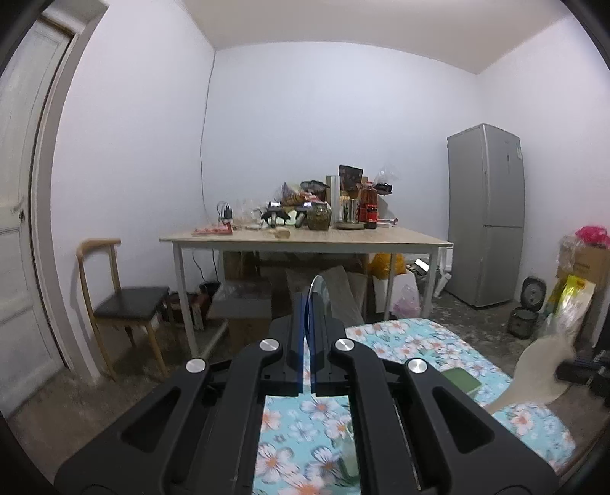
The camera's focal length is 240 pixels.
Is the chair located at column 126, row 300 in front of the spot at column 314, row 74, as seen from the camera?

Yes.

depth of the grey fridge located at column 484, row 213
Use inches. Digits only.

60.5

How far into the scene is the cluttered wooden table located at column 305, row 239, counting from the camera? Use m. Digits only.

0.892

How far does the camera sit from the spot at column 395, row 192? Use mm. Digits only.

2121

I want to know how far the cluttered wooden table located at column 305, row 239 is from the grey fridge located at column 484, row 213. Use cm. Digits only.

165.2

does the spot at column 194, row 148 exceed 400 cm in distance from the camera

No.

